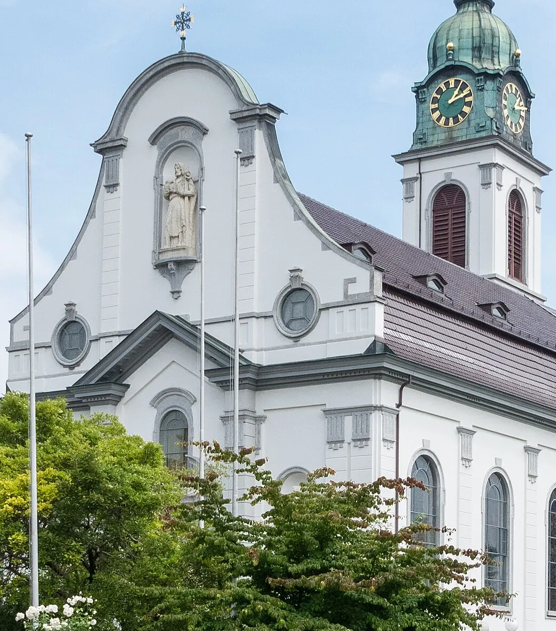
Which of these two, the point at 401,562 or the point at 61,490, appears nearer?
the point at 401,562

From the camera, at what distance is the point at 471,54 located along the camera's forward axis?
6517cm

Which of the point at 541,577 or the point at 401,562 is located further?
the point at 541,577

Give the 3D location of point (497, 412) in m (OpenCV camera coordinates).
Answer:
(6.46, 2.85, 44.66)

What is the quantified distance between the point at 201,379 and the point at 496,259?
26.3 meters

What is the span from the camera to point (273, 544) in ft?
71.7

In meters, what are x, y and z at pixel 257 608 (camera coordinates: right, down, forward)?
(-0.28, 4.04, 20.94)

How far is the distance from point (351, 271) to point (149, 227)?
7.00 meters

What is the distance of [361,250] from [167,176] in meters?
6.02

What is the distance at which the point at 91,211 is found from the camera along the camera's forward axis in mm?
45966

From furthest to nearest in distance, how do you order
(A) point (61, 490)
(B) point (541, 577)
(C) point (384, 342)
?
(B) point (541, 577) > (C) point (384, 342) > (A) point (61, 490)

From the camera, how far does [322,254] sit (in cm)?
4083

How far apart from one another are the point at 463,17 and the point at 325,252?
2838cm

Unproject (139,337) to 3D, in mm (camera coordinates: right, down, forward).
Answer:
(-3852, 629, 42651)

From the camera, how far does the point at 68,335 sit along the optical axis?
45573 mm

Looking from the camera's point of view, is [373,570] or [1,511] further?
[1,511]

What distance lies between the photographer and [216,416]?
135 ft

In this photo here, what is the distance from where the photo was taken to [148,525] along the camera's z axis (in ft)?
92.6

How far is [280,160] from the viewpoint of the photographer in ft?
139

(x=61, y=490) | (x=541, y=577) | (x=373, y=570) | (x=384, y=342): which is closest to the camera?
(x=373, y=570)

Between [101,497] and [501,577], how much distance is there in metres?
19.9

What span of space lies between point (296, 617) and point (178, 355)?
862 inches

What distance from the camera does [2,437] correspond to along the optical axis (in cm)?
3320
